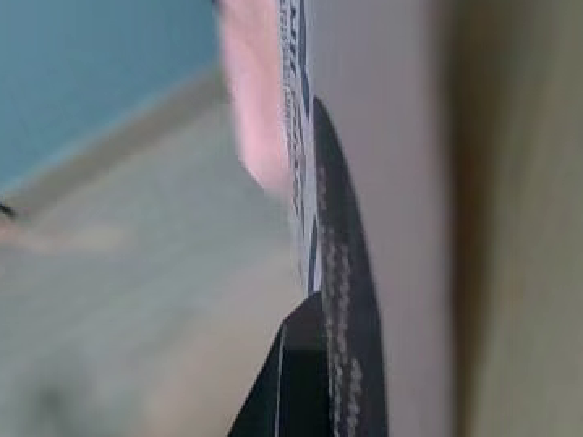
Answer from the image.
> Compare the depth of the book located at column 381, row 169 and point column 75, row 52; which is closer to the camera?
The book located at column 381, row 169
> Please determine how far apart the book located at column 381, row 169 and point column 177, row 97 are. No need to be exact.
About 97 centimeters
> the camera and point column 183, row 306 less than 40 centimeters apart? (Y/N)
N
